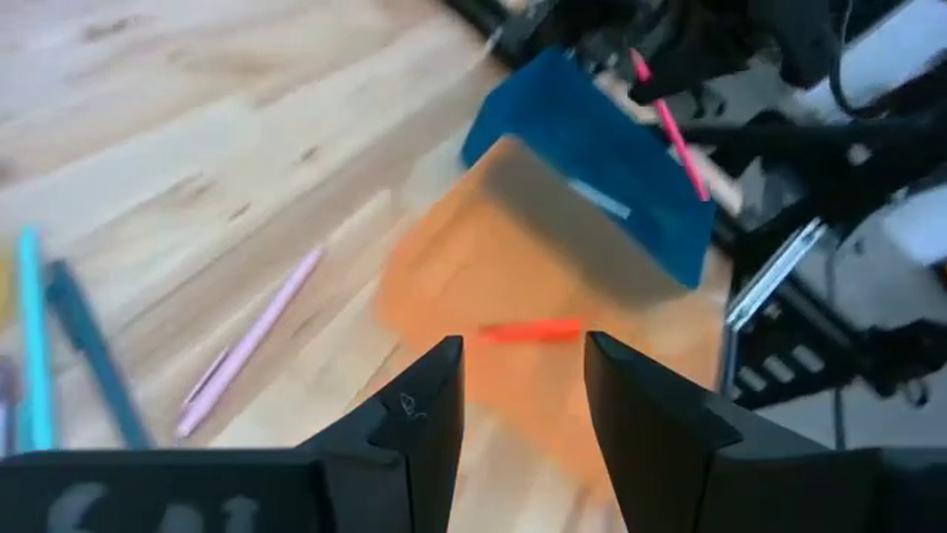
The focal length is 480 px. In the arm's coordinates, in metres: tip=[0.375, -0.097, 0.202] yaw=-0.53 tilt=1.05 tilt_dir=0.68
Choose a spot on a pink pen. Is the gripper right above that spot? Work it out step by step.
Pink pen: at (231, 360)
Going straight down, the gripper lands at: (296, 494)
Gap right in the image ≈ -0.050 m
Gap up in the image ≈ 0.064 m
Image right, in the arm's axes = (cos(yaw), sin(yaw)) = (cos(-0.53), sin(-0.53)) = (0.863, -0.506)
Image up, in the arm's axes = (-sin(yaw), cos(yaw)) = (0.506, 0.863)
Move = gap right · image right + gap up · image up = -0.050 · (0.863, -0.506) + 0.064 · (0.506, 0.863) = (-0.011, 0.081) m
Goal = tip + move = (0.375, -0.097) + (-0.011, 0.081) = (0.364, -0.016) m
Distance to move = √((-0.011)² + 0.081²) = 0.082 m
Lined up (within 0.02 m)? 0.082 ≥ 0.02, so no
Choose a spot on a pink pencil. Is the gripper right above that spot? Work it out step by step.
Pink pencil: at (645, 71)
Going straight down, the gripper lands at: (296, 494)
Gap right in the image ≈ 0.175 m
Gap up in the image ≈ 0.305 m
Image right, in the arm's axes = (cos(yaw), sin(yaw)) = (cos(-0.53), sin(-0.53)) = (0.863, -0.506)
Image up, in the arm's axes = (-sin(yaw), cos(yaw)) = (0.506, 0.863)
Move = gap right · image right + gap up · image up = 0.175 · (0.863, -0.506) + 0.305 · (0.506, 0.863) = (0.305, 0.175) m
Goal = tip + move = (0.375, -0.097) + (0.305, 0.175) = (0.680, 0.078) m
Distance to move = √(0.305² + 0.175²) = 0.352 m
Lined up (within 0.02 m)? 0.352 ≥ 0.02, so no
